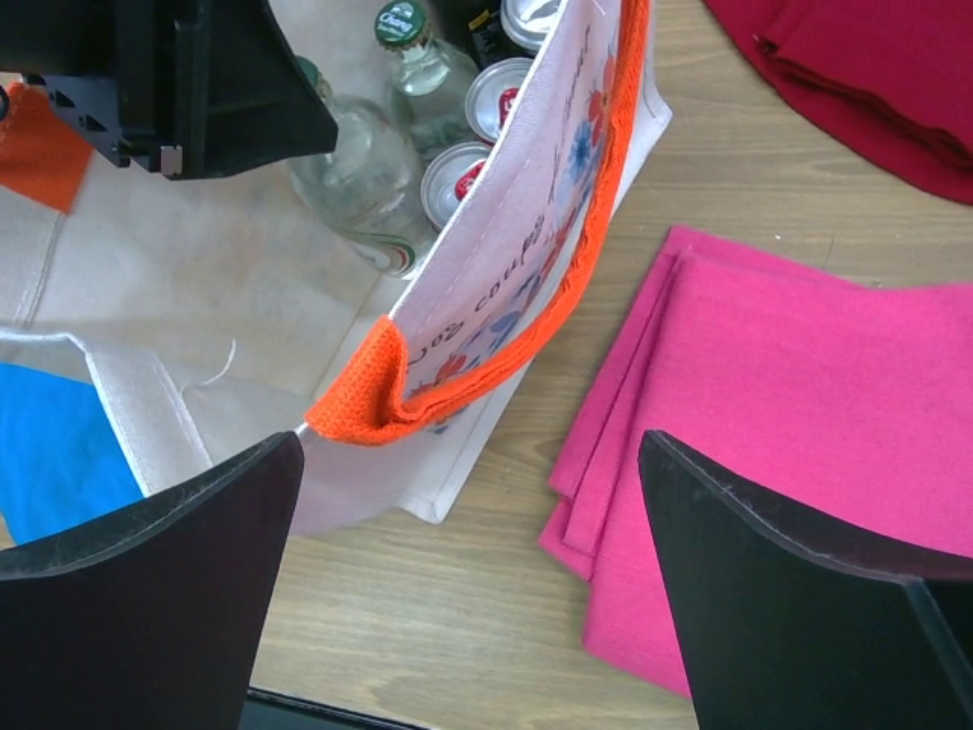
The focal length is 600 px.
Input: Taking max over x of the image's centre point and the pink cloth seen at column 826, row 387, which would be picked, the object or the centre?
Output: the object
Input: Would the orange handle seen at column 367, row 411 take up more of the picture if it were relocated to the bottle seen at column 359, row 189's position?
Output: no
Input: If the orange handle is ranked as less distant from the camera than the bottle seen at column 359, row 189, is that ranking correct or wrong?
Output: correct
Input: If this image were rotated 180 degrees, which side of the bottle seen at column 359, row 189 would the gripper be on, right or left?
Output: left
